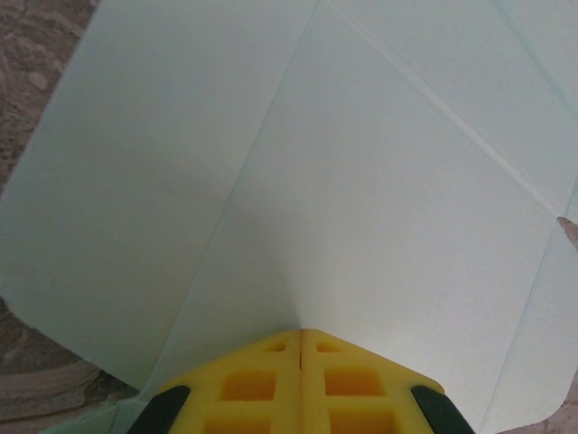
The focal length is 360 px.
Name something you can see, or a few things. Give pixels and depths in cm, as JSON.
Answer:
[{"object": "creased panel", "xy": [361, 181], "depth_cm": 9.9}]

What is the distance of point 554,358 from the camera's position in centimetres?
16.7

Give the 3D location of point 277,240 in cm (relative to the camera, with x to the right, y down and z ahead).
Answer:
(-0.4, 0.6, 8.9)

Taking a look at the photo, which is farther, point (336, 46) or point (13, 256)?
point (336, 46)

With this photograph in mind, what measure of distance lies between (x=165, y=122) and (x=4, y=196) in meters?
0.03

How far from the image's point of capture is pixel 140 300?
75mm

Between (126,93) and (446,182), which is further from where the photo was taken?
(446,182)

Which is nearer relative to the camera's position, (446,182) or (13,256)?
(13,256)

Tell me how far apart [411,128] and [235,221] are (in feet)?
0.20

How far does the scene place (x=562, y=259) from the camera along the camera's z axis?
15.9 cm

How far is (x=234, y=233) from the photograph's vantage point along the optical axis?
83 millimetres

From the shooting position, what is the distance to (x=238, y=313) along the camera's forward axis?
0.283 feet

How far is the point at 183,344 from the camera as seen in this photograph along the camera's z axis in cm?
8.1

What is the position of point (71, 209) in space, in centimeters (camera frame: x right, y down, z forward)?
(-4.2, -0.2, 6.7)

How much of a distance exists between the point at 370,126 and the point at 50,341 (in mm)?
90

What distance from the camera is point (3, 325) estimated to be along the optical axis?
6.4cm

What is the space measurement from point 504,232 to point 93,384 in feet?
0.46

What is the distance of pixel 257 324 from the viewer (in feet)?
0.29
